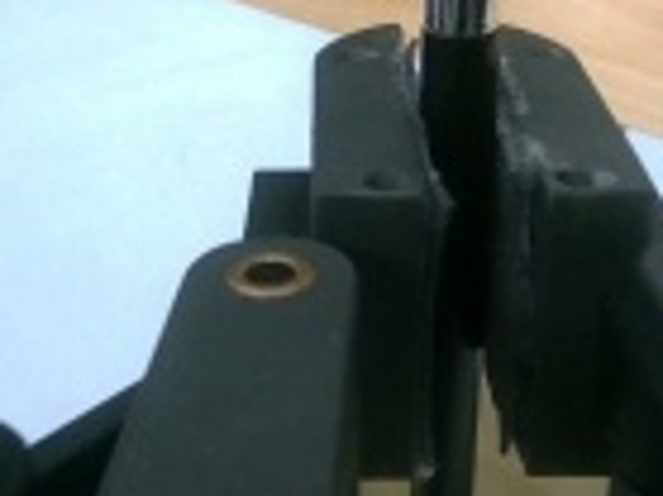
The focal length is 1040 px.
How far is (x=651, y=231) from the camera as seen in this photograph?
84 mm

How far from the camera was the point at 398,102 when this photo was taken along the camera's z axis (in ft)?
0.332

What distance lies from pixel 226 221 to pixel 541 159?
0.242m

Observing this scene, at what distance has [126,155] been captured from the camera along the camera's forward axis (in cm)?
35.9

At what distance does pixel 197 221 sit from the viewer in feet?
1.075

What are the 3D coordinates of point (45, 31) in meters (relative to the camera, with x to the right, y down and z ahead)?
(-0.117, -0.090, 0.422)

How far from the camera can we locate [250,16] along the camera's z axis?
0.391 meters

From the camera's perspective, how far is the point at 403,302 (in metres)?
0.087

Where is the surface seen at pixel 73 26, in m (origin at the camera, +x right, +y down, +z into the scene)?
(-0.105, -0.091, 0.420)

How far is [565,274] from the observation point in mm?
85

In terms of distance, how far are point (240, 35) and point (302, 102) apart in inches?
2.02

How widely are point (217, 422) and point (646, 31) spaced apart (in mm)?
328

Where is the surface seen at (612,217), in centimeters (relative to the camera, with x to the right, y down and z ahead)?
(2.3, -0.3, 8.4)

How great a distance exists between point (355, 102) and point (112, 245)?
0.242 meters

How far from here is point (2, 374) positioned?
1.016 feet

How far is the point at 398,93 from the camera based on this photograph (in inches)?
4.05
